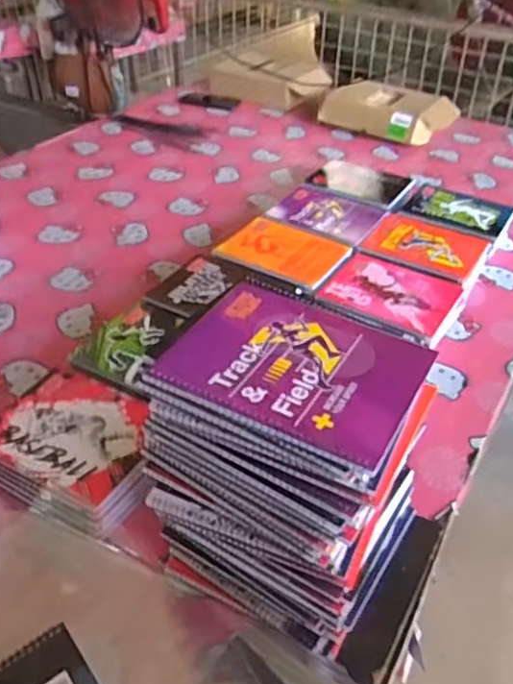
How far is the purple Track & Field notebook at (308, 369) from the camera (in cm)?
49.5
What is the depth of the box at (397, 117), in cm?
161.9
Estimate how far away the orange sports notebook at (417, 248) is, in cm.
109.9
